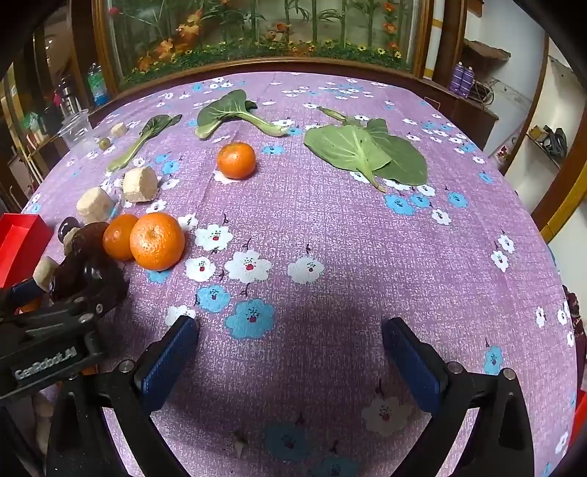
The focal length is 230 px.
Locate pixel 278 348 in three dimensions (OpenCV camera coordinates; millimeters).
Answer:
(-6, 48, 108)

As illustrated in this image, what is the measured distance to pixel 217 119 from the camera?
0.825 ft

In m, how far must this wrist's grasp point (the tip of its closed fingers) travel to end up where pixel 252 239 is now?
0.055

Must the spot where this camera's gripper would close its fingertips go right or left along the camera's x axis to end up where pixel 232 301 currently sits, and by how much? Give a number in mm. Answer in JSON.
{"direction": "left", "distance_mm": 34}

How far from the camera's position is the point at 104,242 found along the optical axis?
0.389 ft

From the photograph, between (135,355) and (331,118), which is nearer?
(135,355)

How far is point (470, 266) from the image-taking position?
13.4 cm

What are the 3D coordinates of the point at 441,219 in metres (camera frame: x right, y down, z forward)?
(0.129, -0.028, 0.160)

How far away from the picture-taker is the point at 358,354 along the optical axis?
0.344ft

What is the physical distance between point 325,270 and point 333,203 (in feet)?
0.194

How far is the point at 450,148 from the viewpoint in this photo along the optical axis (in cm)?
24.2

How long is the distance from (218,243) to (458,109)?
146.9 centimetres

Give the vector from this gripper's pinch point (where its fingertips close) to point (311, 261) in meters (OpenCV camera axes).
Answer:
(0.012, -0.032, 0.008)

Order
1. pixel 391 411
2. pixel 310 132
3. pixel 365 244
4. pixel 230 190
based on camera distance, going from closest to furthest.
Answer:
pixel 391 411 → pixel 365 244 → pixel 230 190 → pixel 310 132

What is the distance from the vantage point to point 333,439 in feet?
0.260

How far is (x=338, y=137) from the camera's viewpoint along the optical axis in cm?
20.2

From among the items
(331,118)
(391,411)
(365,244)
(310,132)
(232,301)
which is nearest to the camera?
(391,411)

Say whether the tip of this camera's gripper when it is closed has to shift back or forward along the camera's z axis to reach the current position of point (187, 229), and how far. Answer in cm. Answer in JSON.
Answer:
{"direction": "forward", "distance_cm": 2.2}

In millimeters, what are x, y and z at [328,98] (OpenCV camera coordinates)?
(68, -275, 327)

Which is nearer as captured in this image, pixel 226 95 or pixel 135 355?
pixel 135 355

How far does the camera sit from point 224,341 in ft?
0.357

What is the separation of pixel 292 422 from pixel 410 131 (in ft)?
1.186

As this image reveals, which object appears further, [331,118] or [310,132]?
[331,118]

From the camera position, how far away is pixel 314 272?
0.133 metres

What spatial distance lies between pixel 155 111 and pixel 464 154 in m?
0.564

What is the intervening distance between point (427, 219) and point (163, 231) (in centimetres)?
19.3
